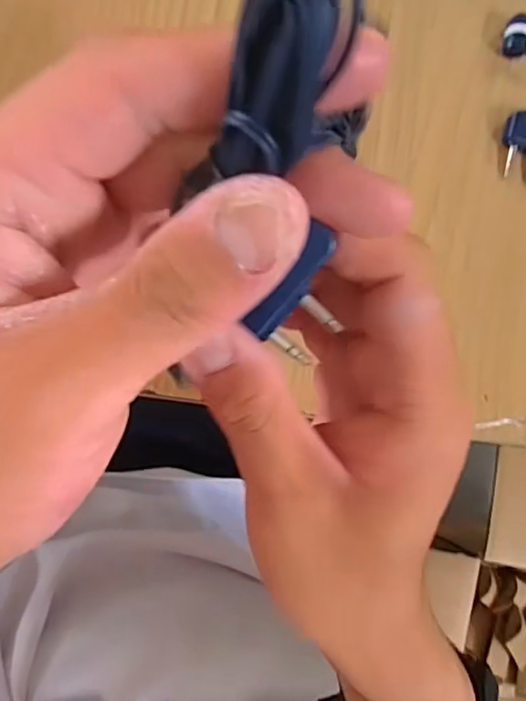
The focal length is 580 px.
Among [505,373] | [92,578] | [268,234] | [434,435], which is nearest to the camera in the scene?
[268,234]

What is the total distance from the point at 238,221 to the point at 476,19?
0.26 m

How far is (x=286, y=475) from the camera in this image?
15.1 centimetres

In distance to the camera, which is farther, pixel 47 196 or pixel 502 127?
pixel 502 127

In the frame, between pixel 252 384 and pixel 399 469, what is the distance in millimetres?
44

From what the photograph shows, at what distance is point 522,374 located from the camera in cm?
27.9

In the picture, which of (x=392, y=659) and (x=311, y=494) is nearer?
(x=311, y=494)

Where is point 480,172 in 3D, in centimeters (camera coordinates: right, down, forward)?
(10.4, -8.4, 28.4)

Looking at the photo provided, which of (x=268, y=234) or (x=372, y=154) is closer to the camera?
(x=268, y=234)

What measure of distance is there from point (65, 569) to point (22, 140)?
0.31 meters

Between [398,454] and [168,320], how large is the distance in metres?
0.07

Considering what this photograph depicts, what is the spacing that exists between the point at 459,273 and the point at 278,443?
0.17 m

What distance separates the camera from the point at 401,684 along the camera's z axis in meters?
0.19

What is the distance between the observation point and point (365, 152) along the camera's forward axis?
0.904ft

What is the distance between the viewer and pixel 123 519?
37.4 cm

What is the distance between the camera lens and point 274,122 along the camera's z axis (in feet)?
0.32

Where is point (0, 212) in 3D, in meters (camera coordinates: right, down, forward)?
(-0.049, -0.025, 0.109)

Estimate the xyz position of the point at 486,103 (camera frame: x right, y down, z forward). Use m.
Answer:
(0.107, -0.118, 0.289)

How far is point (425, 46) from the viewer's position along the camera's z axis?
0.29m

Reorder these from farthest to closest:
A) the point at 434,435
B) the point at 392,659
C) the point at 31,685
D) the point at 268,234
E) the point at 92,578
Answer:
the point at 92,578
the point at 31,685
the point at 392,659
the point at 434,435
the point at 268,234

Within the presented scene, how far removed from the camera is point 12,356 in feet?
0.35

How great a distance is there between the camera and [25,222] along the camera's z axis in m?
0.11

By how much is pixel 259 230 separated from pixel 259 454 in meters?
0.07
